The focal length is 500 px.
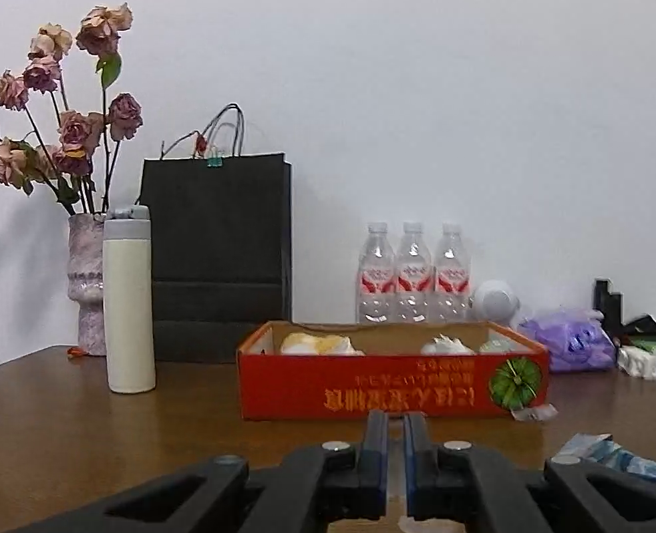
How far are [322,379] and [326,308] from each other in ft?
1.287

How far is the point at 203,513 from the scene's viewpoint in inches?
2.87

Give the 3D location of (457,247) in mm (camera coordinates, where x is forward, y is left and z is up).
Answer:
(825, -219, 34)

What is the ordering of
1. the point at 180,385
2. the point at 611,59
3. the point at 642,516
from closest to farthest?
1. the point at 642,516
2. the point at 180,385
3. the point at 611,59

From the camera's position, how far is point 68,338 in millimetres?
895

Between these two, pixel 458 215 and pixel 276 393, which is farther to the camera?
pixel 458 215

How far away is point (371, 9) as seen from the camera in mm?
865

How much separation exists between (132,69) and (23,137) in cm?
27.6

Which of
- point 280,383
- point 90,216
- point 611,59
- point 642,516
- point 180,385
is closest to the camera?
point 642,516

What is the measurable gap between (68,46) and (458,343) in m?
0.773

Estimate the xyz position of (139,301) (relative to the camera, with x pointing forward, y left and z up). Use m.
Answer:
(0.580, 0.231, -0.039)

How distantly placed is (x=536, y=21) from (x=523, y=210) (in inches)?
15.71

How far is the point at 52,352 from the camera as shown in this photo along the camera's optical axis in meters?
0.794

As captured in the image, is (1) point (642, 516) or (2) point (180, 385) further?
(2) point (180, 385)

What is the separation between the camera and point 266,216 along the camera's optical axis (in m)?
0.759

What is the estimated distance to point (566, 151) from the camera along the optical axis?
85.1 cm

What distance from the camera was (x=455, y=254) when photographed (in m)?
0.823

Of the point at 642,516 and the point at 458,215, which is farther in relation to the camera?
the point at 458,215

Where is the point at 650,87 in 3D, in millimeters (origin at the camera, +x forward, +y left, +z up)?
(840, -660, 394)

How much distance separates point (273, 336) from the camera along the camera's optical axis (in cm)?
70.5

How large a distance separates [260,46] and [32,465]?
791mm

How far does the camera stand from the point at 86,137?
68.8 centimetres

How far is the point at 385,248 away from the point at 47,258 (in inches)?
26.47
